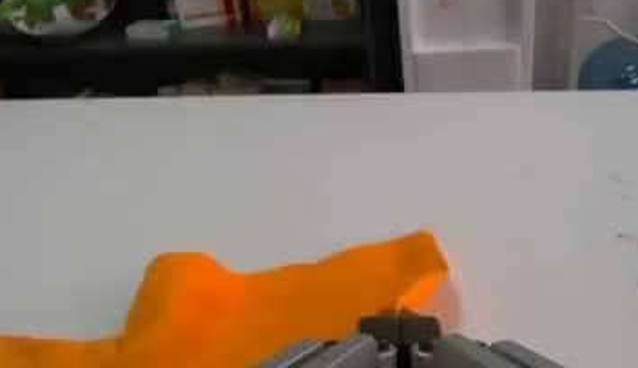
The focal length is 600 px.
Prompt: Report the depth value at the spot at (383, 189). Roughly is fine.
Response: 0.32 m

Prompt: Distance of the spot at (448, 261) from the lens? Roughly is fine.
Response: 0.27 m

Prompt: What's the camera's distance to the spot at (488, 113)? Roughly is fine.
Response: 0.38 m

Prompt: For this image, determine the depth of the spot at (513, 178). Roughly is fine.
Response: 0.31 m

Prompt: Does the camera see the spot at (44, 164) from a shorter distance than the spot at (0, 338)?
Response: no

Prompt: The spot at (617, 339) — depth? Roughly is fine.
Response: 0.22 m

